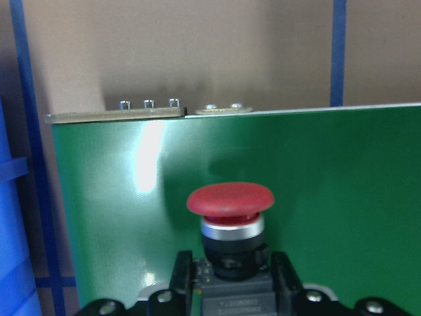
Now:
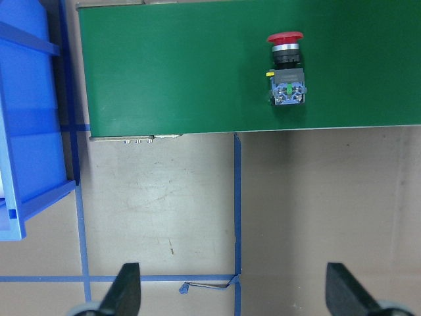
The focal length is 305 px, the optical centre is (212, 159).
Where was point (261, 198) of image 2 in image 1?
out of view
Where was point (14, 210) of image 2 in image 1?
out of view
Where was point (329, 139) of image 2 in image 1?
out of view
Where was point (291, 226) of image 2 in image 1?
out of view
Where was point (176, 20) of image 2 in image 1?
[251, 145]
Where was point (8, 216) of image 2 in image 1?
out of view
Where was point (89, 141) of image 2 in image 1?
hidden
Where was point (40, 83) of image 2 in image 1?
out of view
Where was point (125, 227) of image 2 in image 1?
out of view
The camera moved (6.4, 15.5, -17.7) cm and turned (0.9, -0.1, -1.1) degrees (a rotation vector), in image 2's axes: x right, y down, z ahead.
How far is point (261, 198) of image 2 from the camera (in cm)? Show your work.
In image 1: out of view, so can't triangulate
Depth by eye ≈ 45.7 cm
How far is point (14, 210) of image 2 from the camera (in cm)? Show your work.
In image 1: out of view, so can't triangulate
Depth by eye ≈ 32.1 cm
